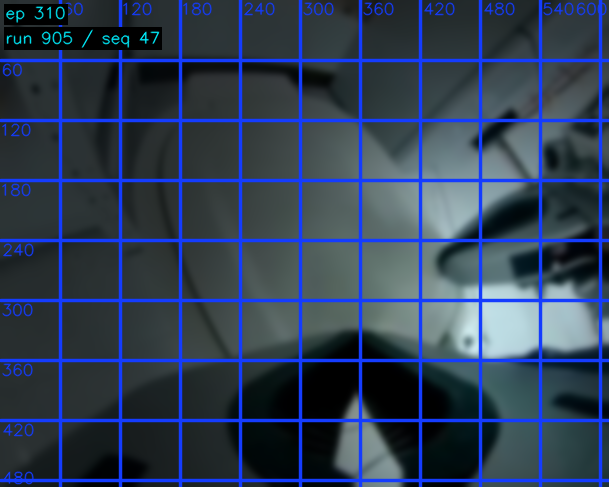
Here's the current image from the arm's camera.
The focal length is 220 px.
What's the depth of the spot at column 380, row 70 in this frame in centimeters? 68.7 centimeters
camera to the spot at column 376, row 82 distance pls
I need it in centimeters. 72.7 centimeters
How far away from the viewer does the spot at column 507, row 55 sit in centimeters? 32.7 centimeters
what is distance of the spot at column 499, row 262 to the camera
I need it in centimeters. 10.7 centimeters
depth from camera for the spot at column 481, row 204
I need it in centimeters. 109.9 centimeters
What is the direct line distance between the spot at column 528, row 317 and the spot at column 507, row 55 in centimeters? 141.5 centimeters
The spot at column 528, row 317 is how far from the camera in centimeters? 90.8 centimeters
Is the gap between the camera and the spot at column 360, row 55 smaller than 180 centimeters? Yes
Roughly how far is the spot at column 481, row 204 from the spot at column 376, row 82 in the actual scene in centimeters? 99.8 centimeters
